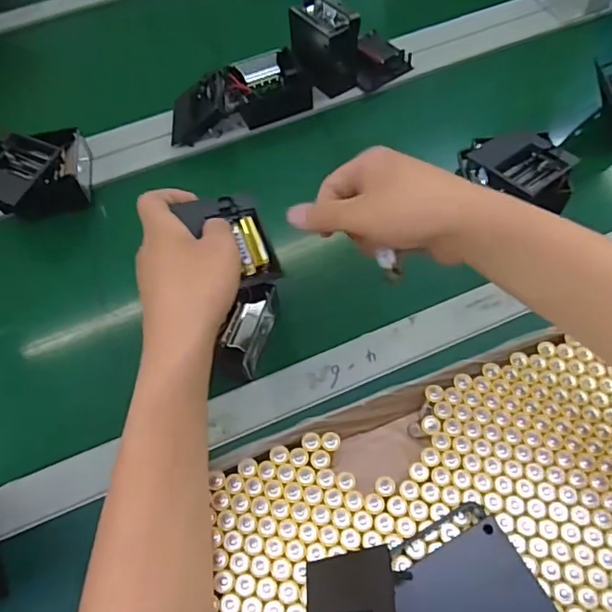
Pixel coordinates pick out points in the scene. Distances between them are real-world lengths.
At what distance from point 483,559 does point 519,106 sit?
722 millimetres

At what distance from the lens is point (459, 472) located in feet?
1.23

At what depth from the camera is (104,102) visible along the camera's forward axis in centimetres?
105.2

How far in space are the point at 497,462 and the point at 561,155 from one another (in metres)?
0.32

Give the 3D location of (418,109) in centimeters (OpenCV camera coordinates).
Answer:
(15.9, -27.6, 75.9)

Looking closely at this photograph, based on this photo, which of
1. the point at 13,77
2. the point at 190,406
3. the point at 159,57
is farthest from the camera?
the point at 159,57

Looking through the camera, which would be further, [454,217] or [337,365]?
[337,365]

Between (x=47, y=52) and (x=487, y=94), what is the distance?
2.451 feet

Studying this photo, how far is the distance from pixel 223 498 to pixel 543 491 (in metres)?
0.22

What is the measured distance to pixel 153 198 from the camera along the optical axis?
0.42 meters

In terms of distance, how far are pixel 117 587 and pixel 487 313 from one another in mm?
362

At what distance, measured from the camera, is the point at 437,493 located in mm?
370

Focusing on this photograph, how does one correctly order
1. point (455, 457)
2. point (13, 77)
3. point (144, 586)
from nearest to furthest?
1. point (144, 586)
2. point (455, 457)
3. point (13, 77)

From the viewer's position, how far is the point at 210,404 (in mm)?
470

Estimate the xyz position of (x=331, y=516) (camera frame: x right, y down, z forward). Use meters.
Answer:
(0.017, 0.143, 0.367)

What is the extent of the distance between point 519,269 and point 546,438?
0.14 metres

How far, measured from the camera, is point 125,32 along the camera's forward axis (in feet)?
3.26

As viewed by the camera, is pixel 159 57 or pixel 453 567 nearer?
pixel 453 567

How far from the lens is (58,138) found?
60.6 centimetres

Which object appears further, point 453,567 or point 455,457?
point 455,457

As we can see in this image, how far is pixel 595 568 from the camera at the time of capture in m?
0.34

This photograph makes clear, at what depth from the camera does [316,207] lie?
0.37 m

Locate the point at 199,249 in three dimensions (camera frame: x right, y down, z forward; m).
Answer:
(-0.075, -0.040, 0.382)
